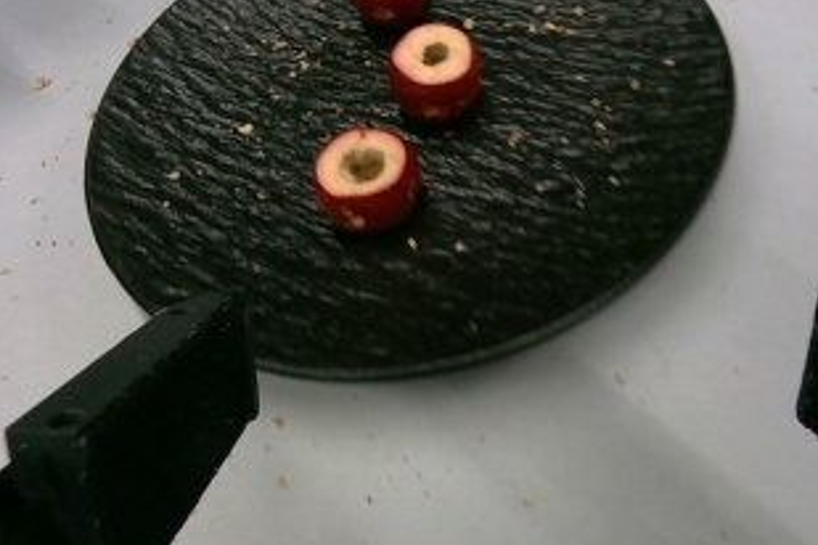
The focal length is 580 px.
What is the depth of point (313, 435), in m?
0.154
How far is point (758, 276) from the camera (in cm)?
16.4
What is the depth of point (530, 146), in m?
0.184
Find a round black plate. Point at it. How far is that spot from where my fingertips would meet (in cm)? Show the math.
Where the fingertips would meet: pixel (517, 289), depth ≈ 11.2 cm
Round black plate: pixel (570, 175), depth ≈ 17.3 cm
Forward = object depth - fingertip depth = 17.3 - 11.2 = 6.1 cm
Right of the fingertips ≈ 2.1 cm
Down from the fingertips ≈ -3.1 cm
Distance = √(forward² + right² + down²) = √(6.1² + 2.1² + (-3.1)²) = 7.2 cm
